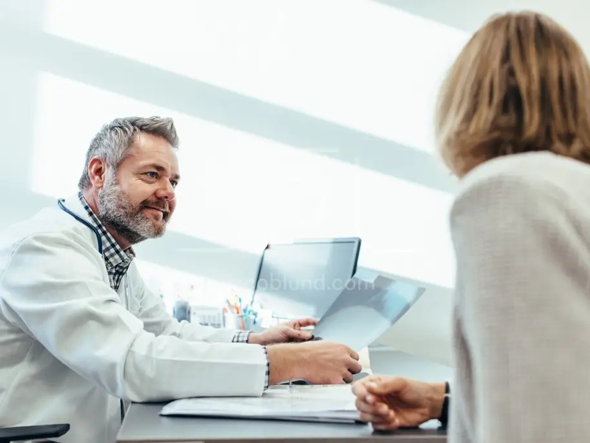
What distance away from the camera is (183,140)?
7.81 feet

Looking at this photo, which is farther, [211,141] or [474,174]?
[211,141]

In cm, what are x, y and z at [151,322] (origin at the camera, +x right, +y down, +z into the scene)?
(-41, 29, 173)

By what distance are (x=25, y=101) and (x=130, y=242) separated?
1.09 metres

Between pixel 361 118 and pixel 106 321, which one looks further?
pixel 361 118

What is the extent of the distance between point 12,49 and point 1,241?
1.30 meters

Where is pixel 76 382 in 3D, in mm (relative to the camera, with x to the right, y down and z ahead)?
(-477, 352, 1308)

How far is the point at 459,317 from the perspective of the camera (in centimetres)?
63

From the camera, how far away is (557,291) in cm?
54

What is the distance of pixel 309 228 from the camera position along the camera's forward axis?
2392 mm

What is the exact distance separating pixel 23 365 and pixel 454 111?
1.06m

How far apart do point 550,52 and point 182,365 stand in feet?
2.52

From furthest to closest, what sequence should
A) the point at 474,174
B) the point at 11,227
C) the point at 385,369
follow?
the point at 385,369
the point at 11,227
the point at 474,174

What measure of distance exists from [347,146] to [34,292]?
1477 mm

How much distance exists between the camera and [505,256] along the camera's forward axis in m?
0.55

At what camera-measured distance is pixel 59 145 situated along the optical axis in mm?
2349

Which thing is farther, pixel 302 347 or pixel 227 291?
pixel 227 291

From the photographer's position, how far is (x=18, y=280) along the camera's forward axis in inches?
47.4

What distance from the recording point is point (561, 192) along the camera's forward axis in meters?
0.57

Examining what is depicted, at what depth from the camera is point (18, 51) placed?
7.69 ft

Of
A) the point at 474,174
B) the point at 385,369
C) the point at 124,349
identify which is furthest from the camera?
the point at 385,369

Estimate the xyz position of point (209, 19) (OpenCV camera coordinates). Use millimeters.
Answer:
(-338, -801, 2380)

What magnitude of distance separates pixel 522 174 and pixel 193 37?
6.65ft
